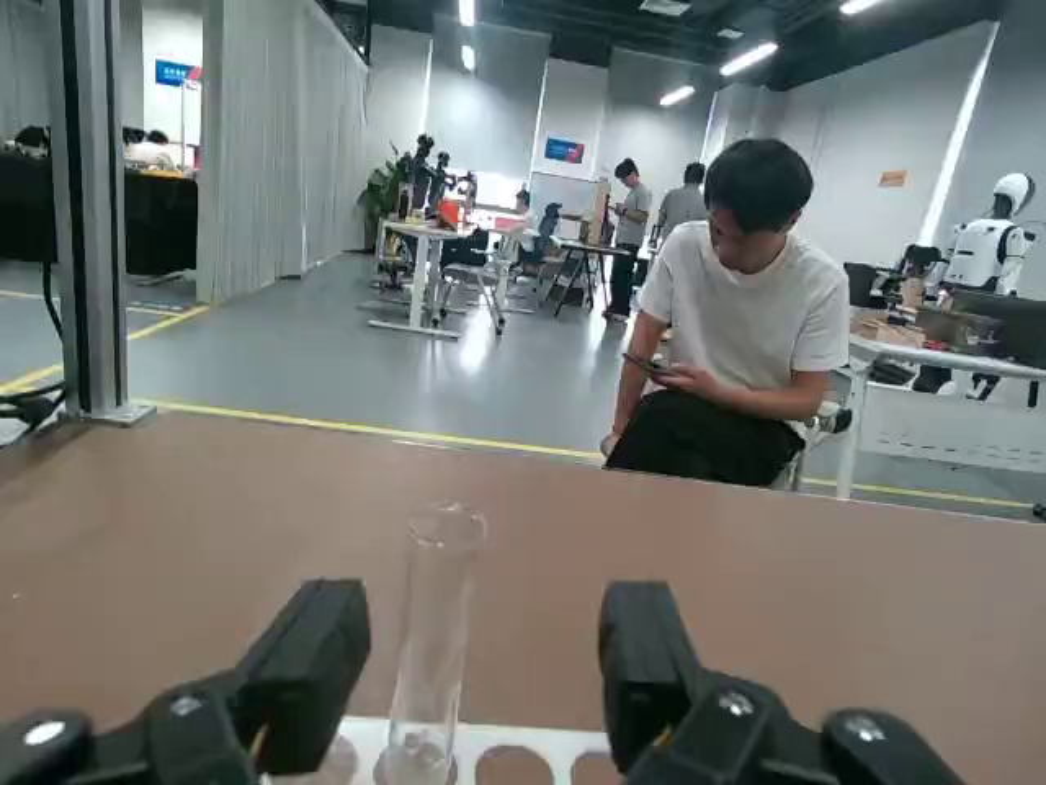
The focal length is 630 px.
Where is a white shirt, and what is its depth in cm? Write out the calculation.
Location: (757, 327)
Opposite edges: (641, 293), (848, 323)
Size in pixels = √((848 - 641)² + (323 - 293)²) = 209 px
Real size ≈ 46.4 cm
Depth = focal length × real size / size in pixels = 630 × 46.4 / 209 = 139.9 cm
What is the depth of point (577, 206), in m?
6.511
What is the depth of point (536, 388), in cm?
364.0
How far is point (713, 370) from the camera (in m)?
1.466
